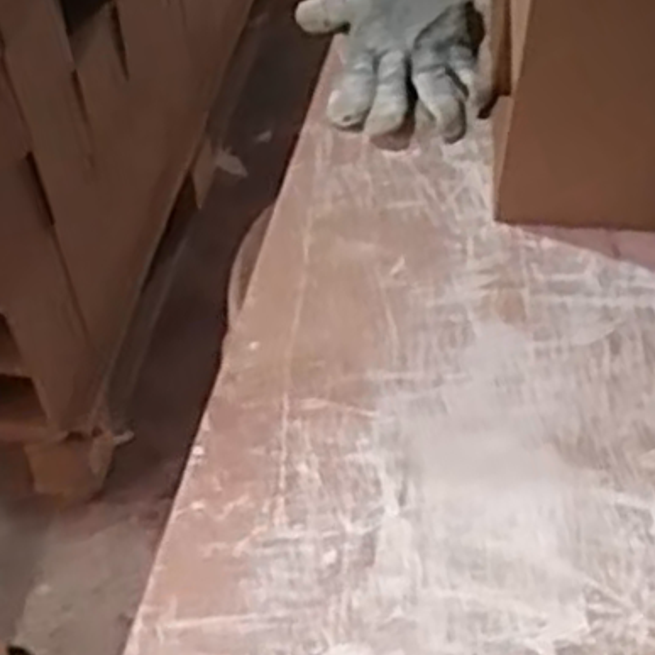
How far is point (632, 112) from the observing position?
57.8cm

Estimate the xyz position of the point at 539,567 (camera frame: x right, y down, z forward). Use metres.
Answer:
(0.100, 0.112, 0.543)

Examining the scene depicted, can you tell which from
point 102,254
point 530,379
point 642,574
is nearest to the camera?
point 642,574

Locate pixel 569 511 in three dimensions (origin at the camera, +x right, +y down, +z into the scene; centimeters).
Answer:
(11.9, 8.9, 55.7)

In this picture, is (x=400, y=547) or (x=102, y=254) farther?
(x=102, y=254)

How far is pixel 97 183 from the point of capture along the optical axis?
121.7 cm

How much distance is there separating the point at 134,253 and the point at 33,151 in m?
0.29

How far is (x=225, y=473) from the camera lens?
57.3 centimetres

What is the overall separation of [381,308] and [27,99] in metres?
0.55

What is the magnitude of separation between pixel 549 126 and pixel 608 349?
12.6cm

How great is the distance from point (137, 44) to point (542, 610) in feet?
3.01

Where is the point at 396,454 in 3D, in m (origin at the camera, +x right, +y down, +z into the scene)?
(0.036, 0.063, 0.579)

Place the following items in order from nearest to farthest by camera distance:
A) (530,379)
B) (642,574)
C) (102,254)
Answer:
1. (642,574)
2. (530,379)
3. (102,254)

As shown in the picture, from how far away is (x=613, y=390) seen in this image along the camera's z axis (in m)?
0.59

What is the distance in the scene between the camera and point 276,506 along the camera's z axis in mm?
563

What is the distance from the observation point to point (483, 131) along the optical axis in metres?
0.71

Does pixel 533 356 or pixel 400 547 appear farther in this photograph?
pixel 533 356

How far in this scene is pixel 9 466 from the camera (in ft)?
4.43

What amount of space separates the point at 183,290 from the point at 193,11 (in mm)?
367

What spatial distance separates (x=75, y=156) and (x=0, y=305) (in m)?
0.17

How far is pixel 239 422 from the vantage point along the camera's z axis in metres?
0.59

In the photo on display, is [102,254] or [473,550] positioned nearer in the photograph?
[473,550]

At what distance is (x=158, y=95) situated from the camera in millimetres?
1357
